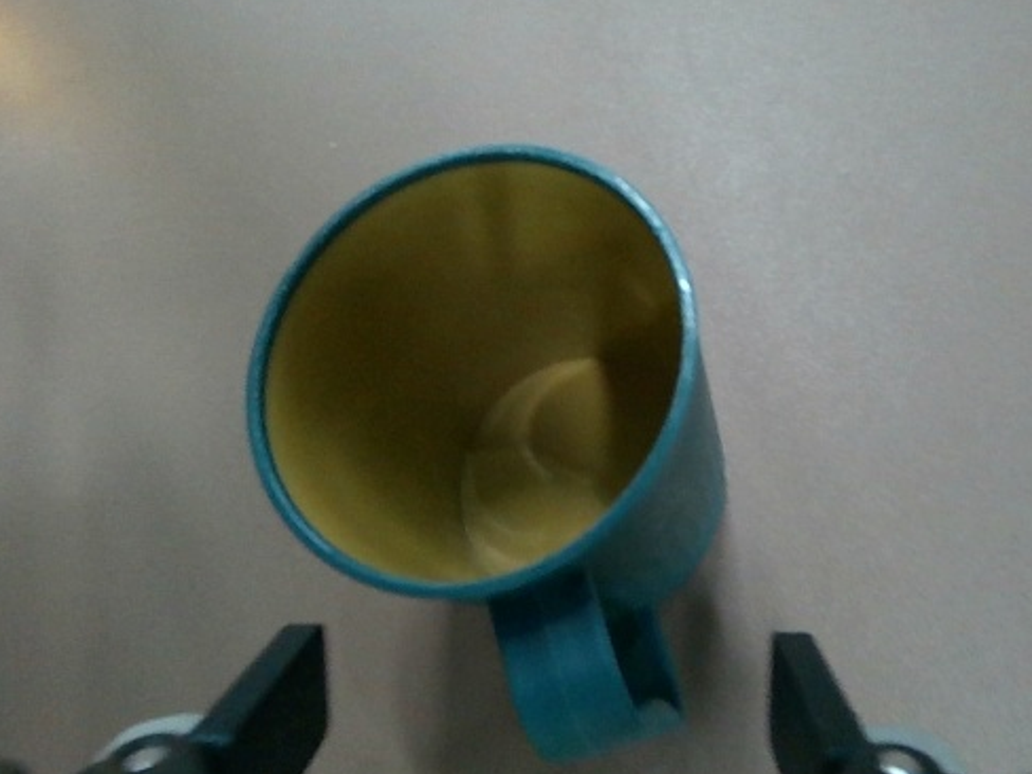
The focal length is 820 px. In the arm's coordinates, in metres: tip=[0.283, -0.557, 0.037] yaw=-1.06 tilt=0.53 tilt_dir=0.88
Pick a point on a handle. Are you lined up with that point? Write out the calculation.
Handle: pixel (591, 669)
Spot straight below the gripper: (596, 687)
Gap right in the image ≈ 0.019 m
Gap up in the image ≈ 0.000 m
Image right, in the arm's axes = (cos(yaw), sin(yaw)) = (cos(-1.06), sin(-1.06)) = (0.489, -0.872)
Image up, in the arm's axes = (-sin(yaw), cos(yaw)) = (0.872, 0.489)
Move = gap right × image right + gap up × image up = 0.019 × (0.489, -0.872) + 0.000 × (0.872, 0.489) = (0.009, -0.017) m
Target = tip + move = (0.283, -0.557) + (0.009, -0.017) = (0.292, -0.574) m
Distance to move = √(0.009² + (-0.017)²) = 0.019 m
Lined up (within 0.02 m)? 0.019 < 0.02, so yes
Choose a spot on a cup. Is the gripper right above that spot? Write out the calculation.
Cup: pixel (483, 426)
Spot straight below the gripper: (596, 687)
Gap right in the image ≈ -0.030 m
Gap up in the image ≈ 0.069 m
Image right, in the arm's axes = (cos(yaw), sin(yaw)) = (cos(-1.06), sin(-1.06)) = (0.489, -0.872)
Image up, in the arm's axes = (-sin(yaw), cos(yaw)) = (0.872, 0.489)
Move = gap right × image right + gap up × image up = -0.030 × (0.489, -0.872) + 0.069 × (0.872, 0.489) = (0.045, 0.060) m
Target = tip + move = (0.283, -0.557) + (0.045, 0.060) = (0.328, -0.497) m
Distance to move = √(0.045² + 0.060²) = 0.075 m
Lined up (within 0.02 m)? 0.075 ≥ 0.02, so no
